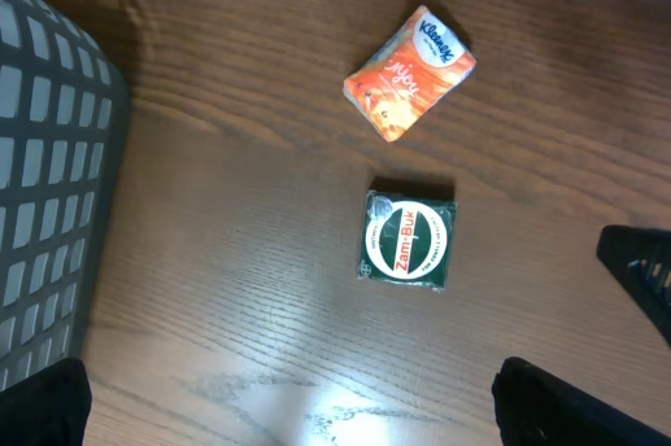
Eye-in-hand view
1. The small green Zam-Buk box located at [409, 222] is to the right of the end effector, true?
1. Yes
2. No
1.
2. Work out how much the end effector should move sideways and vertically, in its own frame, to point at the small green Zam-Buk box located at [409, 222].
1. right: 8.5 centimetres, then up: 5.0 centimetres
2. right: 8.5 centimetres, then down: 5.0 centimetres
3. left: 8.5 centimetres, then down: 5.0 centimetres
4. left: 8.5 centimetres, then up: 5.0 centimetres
2.
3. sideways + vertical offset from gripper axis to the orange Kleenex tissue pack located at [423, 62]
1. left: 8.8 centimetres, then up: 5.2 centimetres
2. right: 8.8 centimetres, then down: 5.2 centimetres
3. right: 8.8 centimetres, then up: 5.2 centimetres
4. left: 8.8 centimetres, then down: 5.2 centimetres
3.
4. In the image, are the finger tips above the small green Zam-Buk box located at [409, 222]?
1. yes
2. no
2.
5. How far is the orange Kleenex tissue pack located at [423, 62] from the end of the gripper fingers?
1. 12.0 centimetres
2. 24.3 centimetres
2.
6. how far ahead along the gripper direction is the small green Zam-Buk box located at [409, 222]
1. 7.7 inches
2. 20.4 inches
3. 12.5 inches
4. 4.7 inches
1.
